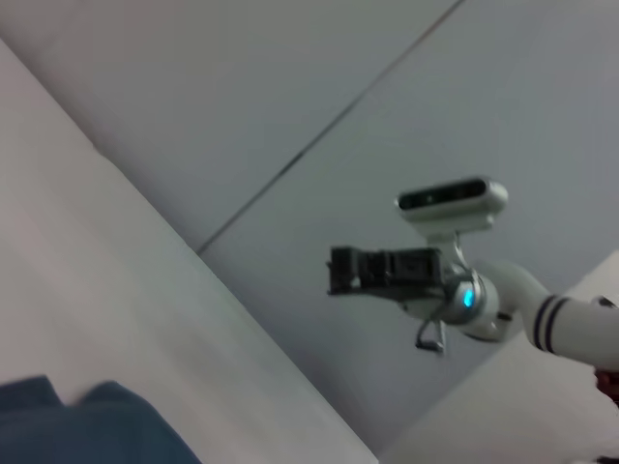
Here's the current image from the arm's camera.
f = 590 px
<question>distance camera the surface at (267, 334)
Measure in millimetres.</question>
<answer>797 mm, roughly.</answer>
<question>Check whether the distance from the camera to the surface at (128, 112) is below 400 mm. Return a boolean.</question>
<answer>False</answer>
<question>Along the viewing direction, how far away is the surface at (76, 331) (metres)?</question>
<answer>I'd say 0.433 m.</answer>
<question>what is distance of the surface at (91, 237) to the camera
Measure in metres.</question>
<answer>The surface at (91, 237) sits about 0.579 m away.</answer>
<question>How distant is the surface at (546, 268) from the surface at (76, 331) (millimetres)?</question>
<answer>Close to 597 mm.</answer>
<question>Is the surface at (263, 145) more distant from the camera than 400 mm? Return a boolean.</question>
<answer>True</answer>
